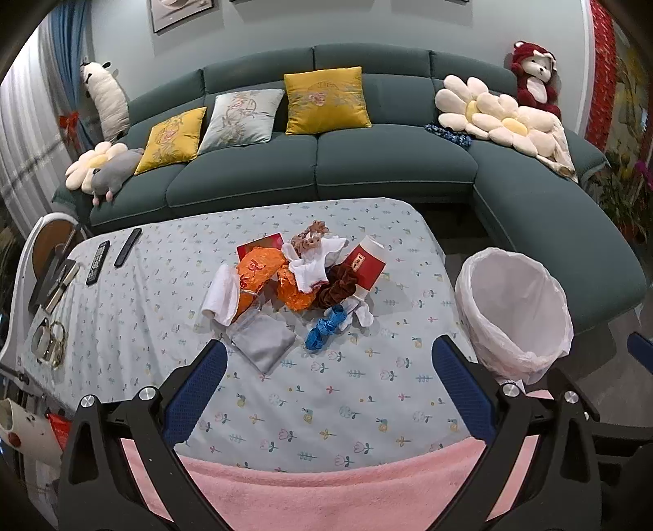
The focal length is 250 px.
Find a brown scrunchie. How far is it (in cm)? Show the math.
Location: (337, 288)
Endpoints: (329, 308), (349, 265)
Size in pixels = sqrt((349 - 329)^2 + (308 - 265)^2) = 47 px
Physical size ≈ 7.0 cm
Depth = focal length * physical size / size in pixels = 250 * 7.0 / 47 = 37.2 cm
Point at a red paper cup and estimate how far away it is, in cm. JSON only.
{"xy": [367, 264], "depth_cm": 37.7}
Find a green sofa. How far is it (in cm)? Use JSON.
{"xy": [327, 163], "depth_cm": 93.2}
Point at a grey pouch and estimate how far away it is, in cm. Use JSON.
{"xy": [265, 341], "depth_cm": 35.2}
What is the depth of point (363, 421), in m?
0.276
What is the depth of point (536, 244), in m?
0.563
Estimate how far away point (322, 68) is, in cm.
113.9
